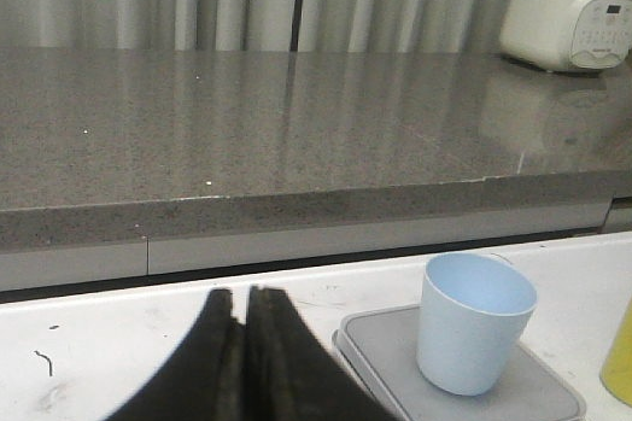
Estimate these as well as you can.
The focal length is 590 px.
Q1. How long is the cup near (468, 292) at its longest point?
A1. Along its longest axis, the cup near (468, 292) measures 10.2 cm.

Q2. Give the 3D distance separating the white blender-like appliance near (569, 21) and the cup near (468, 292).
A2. Measured point to point, the white blender-like appliance near (569, 21) and the cup near (468, 292) are 91.3 cm apart.

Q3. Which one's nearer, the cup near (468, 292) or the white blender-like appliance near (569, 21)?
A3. Looking at the cup near (468, 292) and the white blender-like appliance near (569, 21), what sits nearer the lens is the cup.

